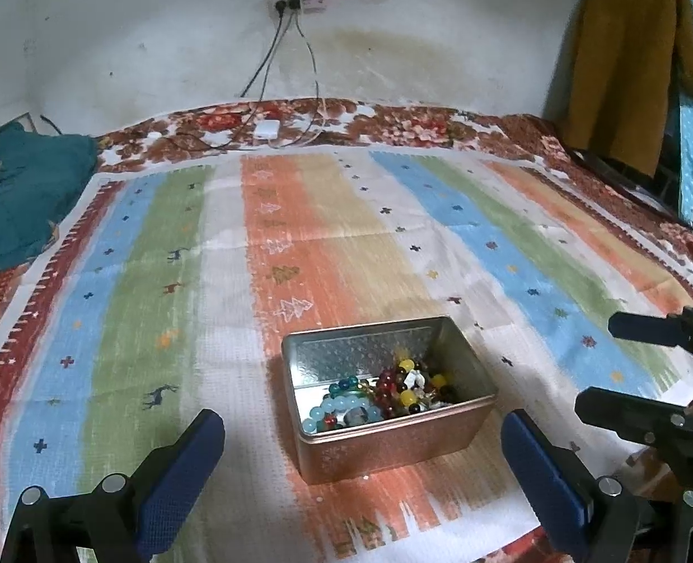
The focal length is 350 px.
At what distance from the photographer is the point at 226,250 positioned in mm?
460

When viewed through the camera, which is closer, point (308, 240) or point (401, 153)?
point (308, 240)

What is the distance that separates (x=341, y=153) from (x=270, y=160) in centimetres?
18.1

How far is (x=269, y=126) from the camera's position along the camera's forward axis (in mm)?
956

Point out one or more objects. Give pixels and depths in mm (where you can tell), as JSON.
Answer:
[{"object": "stained white wall", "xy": [160, 33]}, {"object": "silvery tin", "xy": [390, 435], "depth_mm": 199}, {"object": "brown floral blanket", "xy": [413, 128], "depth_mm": 1026}, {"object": "striped cloth", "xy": [160, 296], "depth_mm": 376}]

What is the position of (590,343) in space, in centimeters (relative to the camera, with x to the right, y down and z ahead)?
(30.3, 7.0, 34.5)

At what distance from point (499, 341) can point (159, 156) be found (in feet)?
2.974

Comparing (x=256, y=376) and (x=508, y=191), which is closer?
(x=256, y=376)

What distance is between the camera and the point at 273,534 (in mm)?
180

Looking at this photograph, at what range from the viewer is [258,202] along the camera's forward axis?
1.929 ft

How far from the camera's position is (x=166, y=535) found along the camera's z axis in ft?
0.194

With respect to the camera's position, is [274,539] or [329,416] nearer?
[274,539]

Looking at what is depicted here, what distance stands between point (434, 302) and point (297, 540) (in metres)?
0.300

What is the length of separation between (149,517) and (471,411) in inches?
8.13

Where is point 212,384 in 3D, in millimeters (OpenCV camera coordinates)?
(-121, 89, 281)

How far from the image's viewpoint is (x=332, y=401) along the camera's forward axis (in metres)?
0.266

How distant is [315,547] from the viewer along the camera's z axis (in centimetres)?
17.6

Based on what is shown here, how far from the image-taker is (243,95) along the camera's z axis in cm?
100.7
